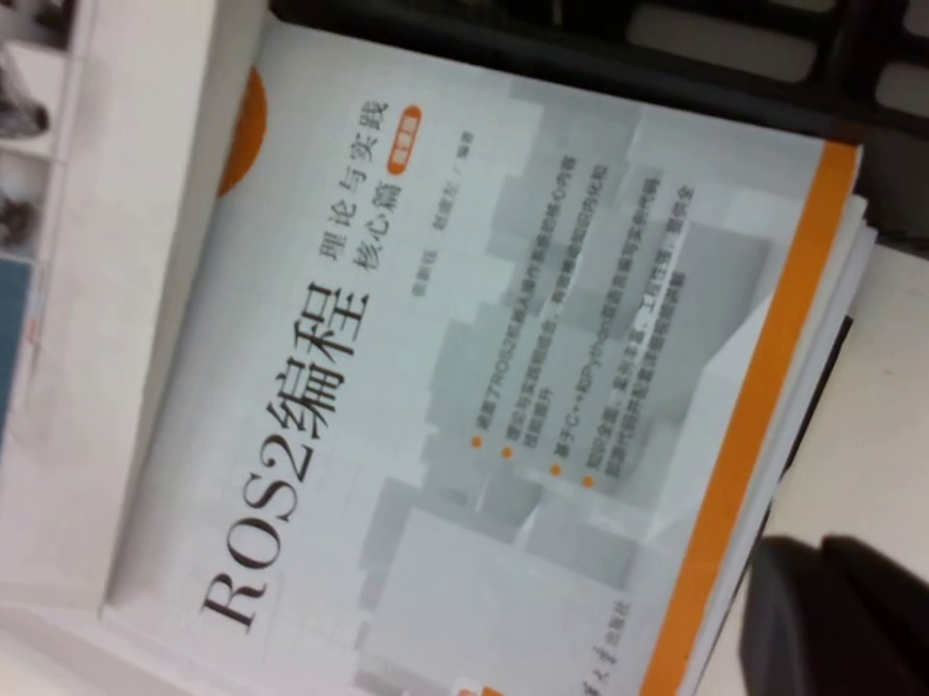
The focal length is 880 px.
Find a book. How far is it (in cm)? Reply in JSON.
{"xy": [511, 325], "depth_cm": 23.4}
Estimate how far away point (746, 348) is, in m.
0.215
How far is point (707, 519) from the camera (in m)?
0.215
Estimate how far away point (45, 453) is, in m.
0.257
